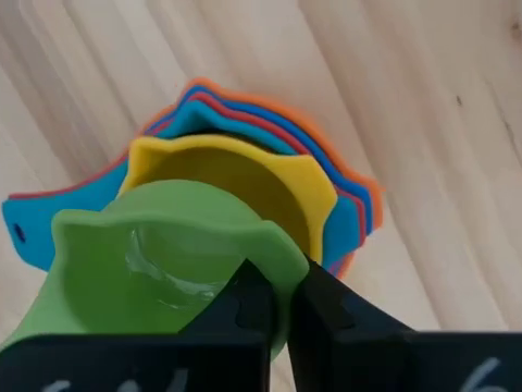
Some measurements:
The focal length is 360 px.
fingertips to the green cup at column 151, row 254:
0.038 meters.
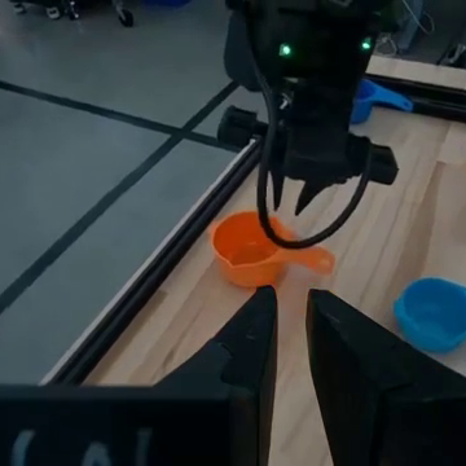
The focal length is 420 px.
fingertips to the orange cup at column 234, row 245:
0.403 meters.
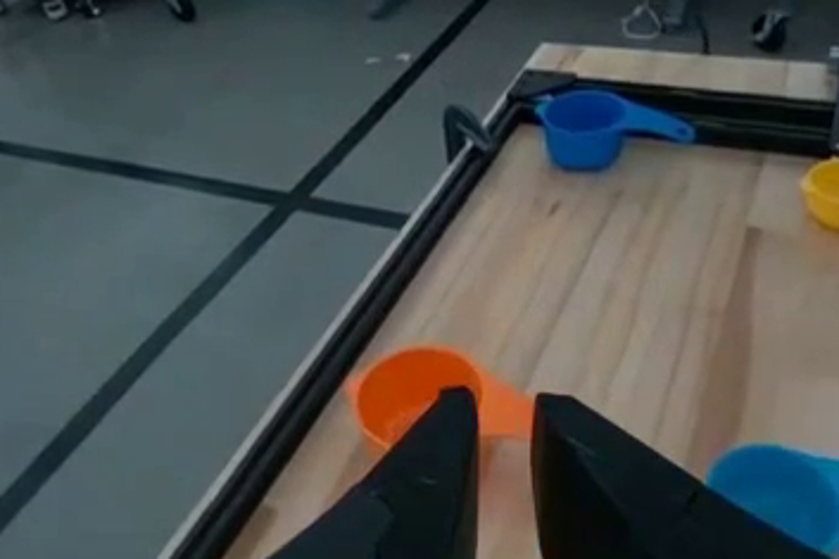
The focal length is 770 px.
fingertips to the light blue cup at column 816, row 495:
0.379 meters.
